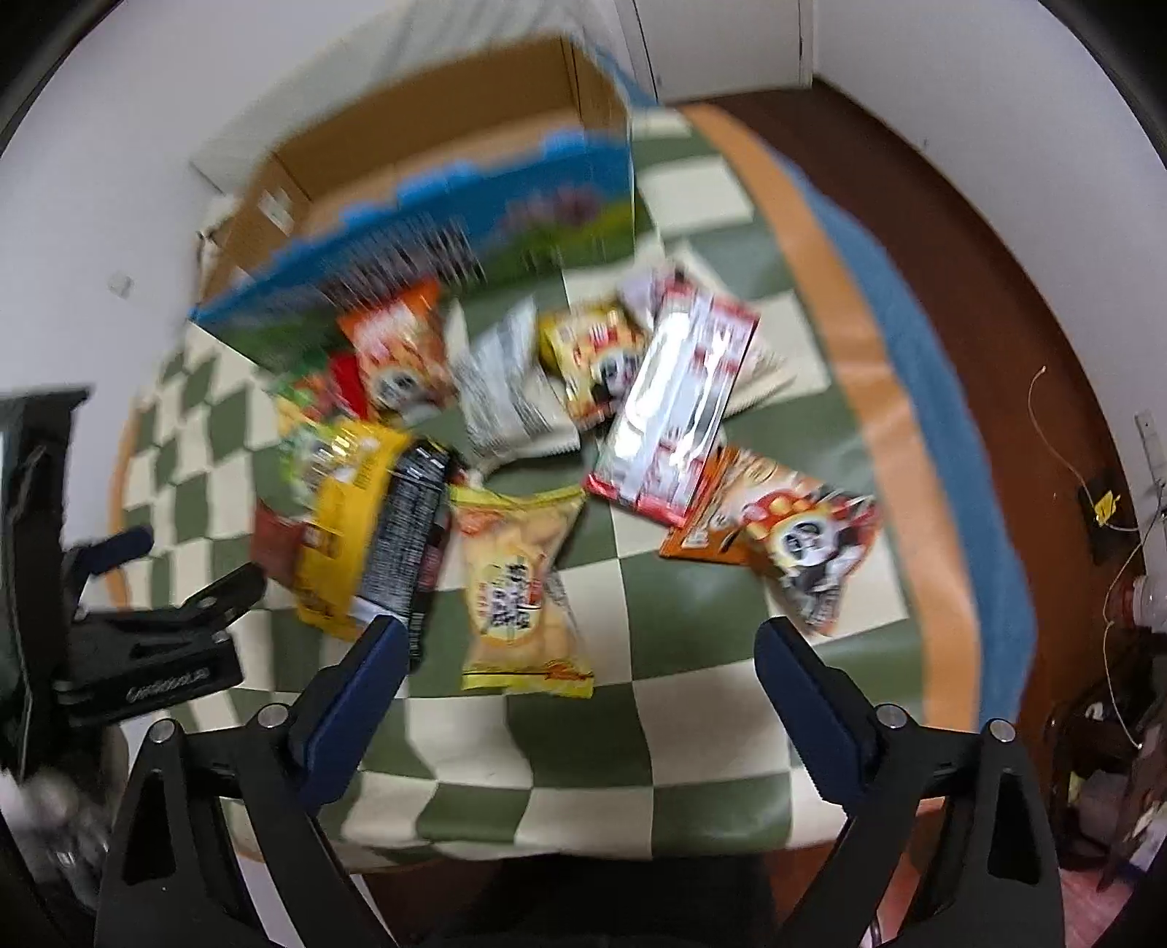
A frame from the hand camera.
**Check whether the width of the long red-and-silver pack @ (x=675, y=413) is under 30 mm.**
No

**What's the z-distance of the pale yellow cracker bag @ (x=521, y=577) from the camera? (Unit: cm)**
Around 22.8 cm.

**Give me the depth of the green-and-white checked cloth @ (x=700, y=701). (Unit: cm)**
Roughly 20.4 cm from the viewpoint.

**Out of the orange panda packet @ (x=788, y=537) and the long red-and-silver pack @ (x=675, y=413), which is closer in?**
That would be the orange panda packet.

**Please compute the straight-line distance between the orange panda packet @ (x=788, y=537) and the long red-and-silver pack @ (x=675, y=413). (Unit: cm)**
roughly 8.7 cm

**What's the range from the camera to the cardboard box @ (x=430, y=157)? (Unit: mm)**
The cardboard box @ (x=430, y=157) sits about 337 mm away.

